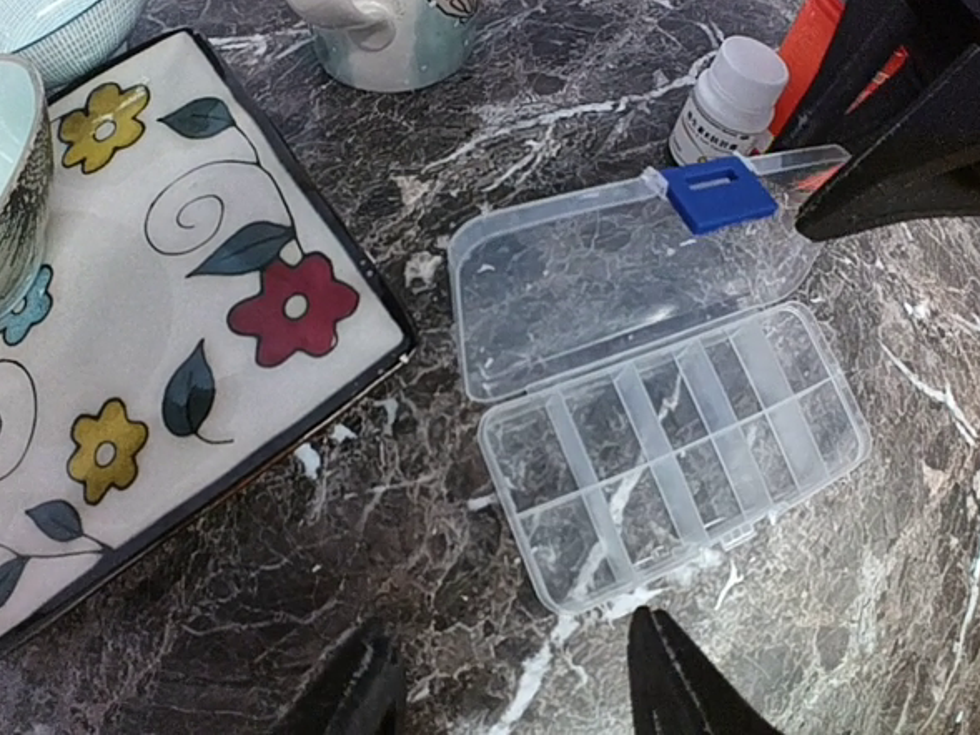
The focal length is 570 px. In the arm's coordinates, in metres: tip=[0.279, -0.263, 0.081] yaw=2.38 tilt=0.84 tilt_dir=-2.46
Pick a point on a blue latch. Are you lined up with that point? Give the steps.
Blue latch: at (712, 195)
Going straight down, the gripper lands at: (485, 616)
Error right in the picture ~ 0.045 m
Error up in the picture ~ 0.092 m
Picture right, in the arm's axes = (cos(yaw), sin(yaw)) = (cos(2.38), sin(2.38)) = (-0.724, 0.690)
Picture up, in the arm's axes = (-sin(yaw), cos(yaw)) = (-0.690, -0.724)
Move = error right * picture right + error up * picture up = 0.045 * (-0.724, 0.690) + 0.092 * (-0.690, -0.724) = (-0.096, -0.036) m
Target = tip + move = (0.279, -0.263) + (-0.096, -0.036) = (0.183, -0.299) m
Length of the move = sqrt((-0.096)**2 + (-0.036)**2) = 0.103 m
Lined up (within 0.02 m)? 0.103 >= 0.02, so no
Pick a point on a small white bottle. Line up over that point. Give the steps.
Small white bottle: at (727, 112)
Going straight down, the gripper lands at: (485, 616)
Error right in the picture ~ 0.086 m
Error up in the picture ~ 0.165 m
Picture right, in the arm's axes = (cos(yaw), sin(yaw)) = (cos(2.38), sin(2.38)) = (-0.724, 0.690)
Picture up, in the arm's axes = (-sin(yaw), cos(yaw)) = (-0.690, -0.724)
Move = error right * picture right + error up * picture up = 0.086 * (-0.724, 0.690) + 0.165 * (-0.690, -0.724) = (-0.176, -0.060) m
Target = tip + move = (0.279, -0.263) + (-0.176, -0.060) = (0.103, -0.323) m
Length of the move = sqrt((-0.176)**2 + (-0.060)**2) = 0.186 m
Lined up before moving (within 0.02 m)? 0.186 >= 0.02, so no
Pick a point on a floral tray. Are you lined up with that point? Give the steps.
Floral tray: at (203, 318)
Going straight down, the gripper lands at: (485, 616)
Error right in the picture ~ -0.096 m
Error up in the picture ~ 0.089 m
Picture right, in the arm's axes = (cos(yaw), sin(yaw)) = (cos(2.38), sin(2.38)) = (-0.724, 0.690)
Picture up, in the arm's axes = (-sin(yaw), cos(yaw)) = (-0.690, -0.724)
Move = error right * picture right + error up * picture up = -0.096 * (-0.724, 0.690) + 0.089 * (-0.690, -0.724) = (0.008, -0.131) m
Target = tip + move = (0.279, -0.263) + (0.008, -0.131) = (0.287, -0.394) m
Length of the move = sqrt(0.008**2 + (-0.131)**2) = 0.131 m
Lined up (within 0.02 m)? 0.131 >= 0.02, so no
